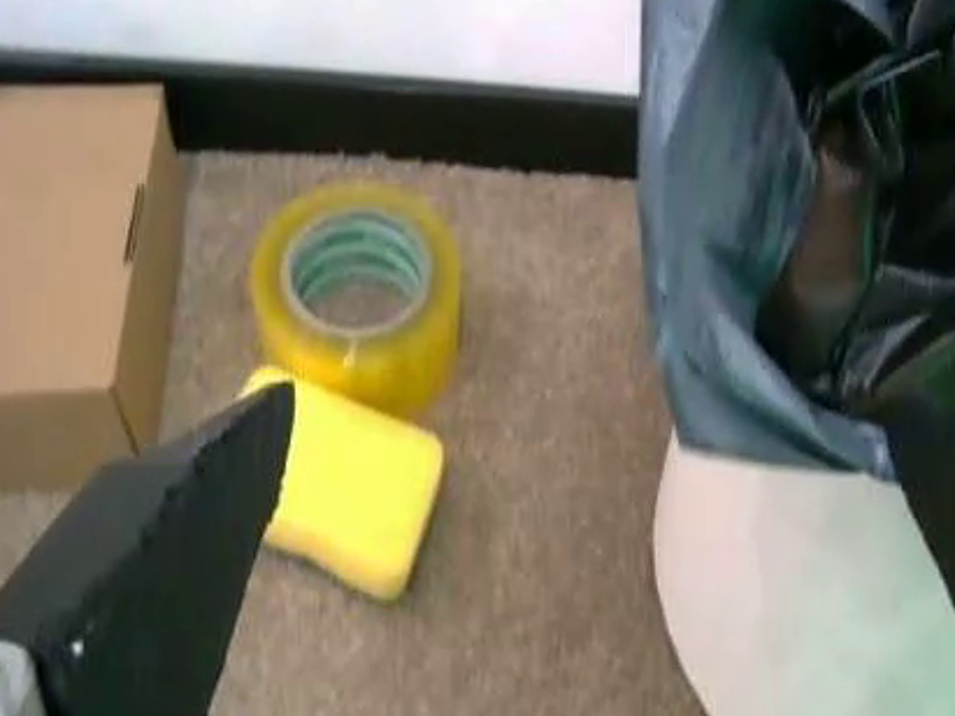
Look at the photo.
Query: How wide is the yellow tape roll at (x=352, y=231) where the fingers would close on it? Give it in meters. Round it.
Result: About 0.12 m.
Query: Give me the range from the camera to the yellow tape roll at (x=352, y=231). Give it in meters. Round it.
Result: About 0.47 m.
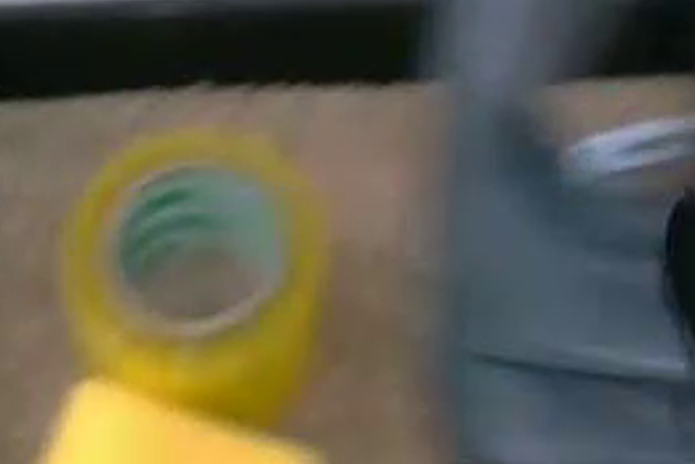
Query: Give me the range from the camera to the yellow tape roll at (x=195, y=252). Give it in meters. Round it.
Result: About 0.46 m.
